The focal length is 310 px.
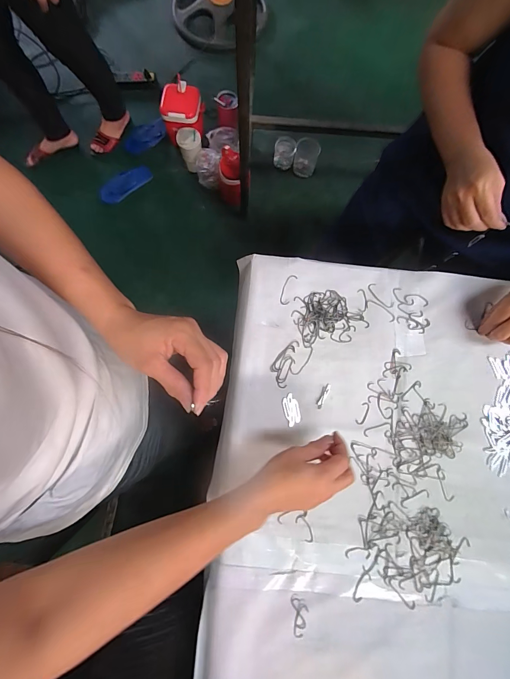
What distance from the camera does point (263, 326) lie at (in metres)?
0.485

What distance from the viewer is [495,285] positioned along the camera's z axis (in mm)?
503

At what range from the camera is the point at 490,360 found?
49.2 cm

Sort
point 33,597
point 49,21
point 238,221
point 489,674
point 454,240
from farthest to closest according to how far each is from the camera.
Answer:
point 238,221, point 49,21, point 454,240, point 489,674, point 33,597

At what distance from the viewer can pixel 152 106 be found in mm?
1328

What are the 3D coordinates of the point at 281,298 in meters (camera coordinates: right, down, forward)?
(0.044, -0.067, 0.492)

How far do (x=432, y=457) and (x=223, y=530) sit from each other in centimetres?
32.6

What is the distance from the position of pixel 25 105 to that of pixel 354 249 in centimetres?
133.4

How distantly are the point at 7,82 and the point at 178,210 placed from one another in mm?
706

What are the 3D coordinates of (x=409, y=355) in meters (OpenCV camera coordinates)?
(0.243, 0.023, 0.486)

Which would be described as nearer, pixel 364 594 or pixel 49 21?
pixel 364 594

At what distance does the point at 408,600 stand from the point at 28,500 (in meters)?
0.485

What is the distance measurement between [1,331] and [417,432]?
505mm

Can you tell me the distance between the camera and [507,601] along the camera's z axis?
1.454ft

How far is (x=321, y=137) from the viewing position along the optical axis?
126.4 centimetres

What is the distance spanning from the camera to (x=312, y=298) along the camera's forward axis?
49.3cm

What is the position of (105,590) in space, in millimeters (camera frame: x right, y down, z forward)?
(-123, 206, 274)

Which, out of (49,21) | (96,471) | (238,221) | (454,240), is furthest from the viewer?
(238,221)

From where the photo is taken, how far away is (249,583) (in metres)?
0.439

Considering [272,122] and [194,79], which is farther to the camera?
[194,79]

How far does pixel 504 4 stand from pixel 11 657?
858 millimetres

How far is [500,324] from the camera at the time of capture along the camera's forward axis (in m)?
0.442

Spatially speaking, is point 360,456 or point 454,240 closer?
point 360,456
